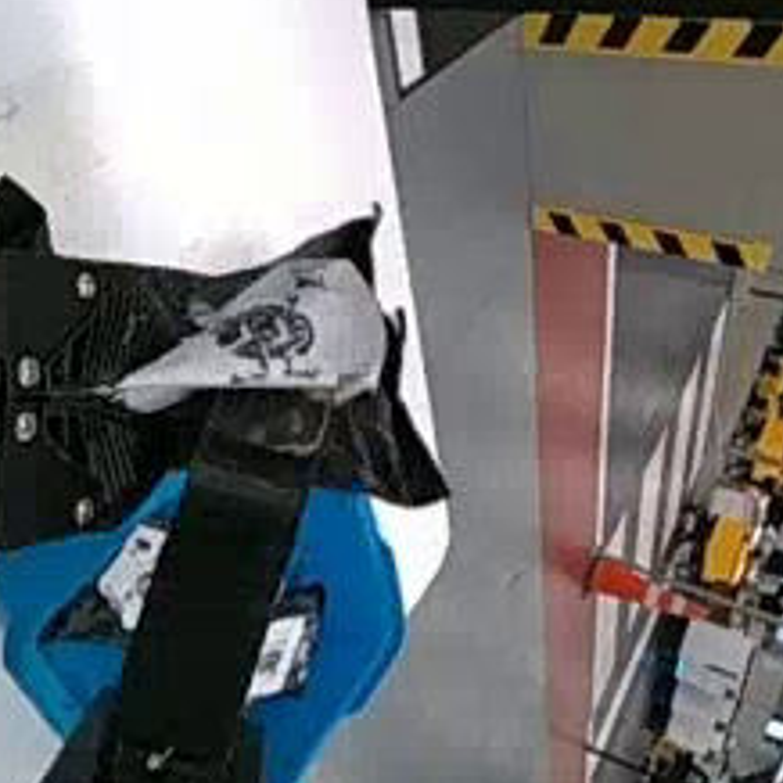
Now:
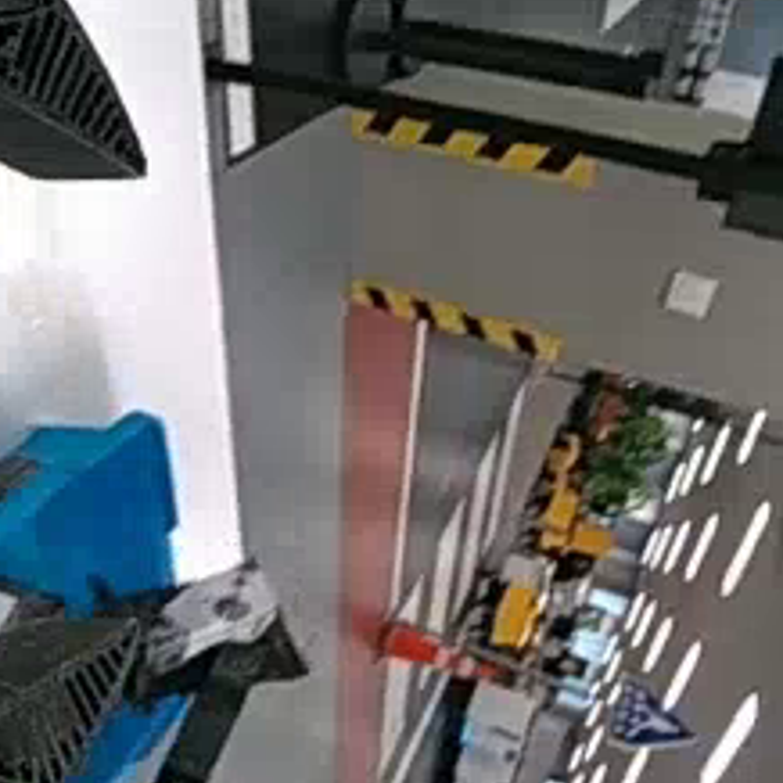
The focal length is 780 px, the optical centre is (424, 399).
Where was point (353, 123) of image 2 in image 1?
[527, 35]
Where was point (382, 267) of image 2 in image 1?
[565, 182]
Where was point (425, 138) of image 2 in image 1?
[606, 38]
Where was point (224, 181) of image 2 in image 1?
[397, 115]
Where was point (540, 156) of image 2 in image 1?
[739, 39]
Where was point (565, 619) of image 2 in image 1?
[782, 554]
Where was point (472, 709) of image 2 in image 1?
[685, 646]
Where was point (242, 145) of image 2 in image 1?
[411, 76]
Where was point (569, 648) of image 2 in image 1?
out of view
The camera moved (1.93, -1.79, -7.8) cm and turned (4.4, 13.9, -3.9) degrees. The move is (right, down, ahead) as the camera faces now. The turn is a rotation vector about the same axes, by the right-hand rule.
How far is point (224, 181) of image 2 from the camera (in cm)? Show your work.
Match in image 1: (397, 115)
Lens distortion: small
With the camera's turn undone = (397, 115) rotated by (-4.4, -13.9, 3.9) degrees = (223, 165)
Parallax in y = 165 − 181 = -16 px
Pixels from centre = 165 − 399 = -234 px
Depth = (focal length × move down − pixels from centre × move ahead) ÷ parallax = (780 × (-1.79) − (-234) × (-7.8)) ÷ (-16) = (-1396.2 − 1825.2) ÷ (-16) = -3221.4 ÷ (-16) = 201.3 cm
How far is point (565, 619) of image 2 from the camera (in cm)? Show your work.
Match in image 1: (782, 554)
Lens distortion: small
With the camera's turn undone = (782, 554) rotated by (-4.4, -13.9, 3.9) degrees = (564, 620)
Parallax in x = 564 − 565 = -1 px, too small to triangulate
Depth by eye ≈ 984.6 cm
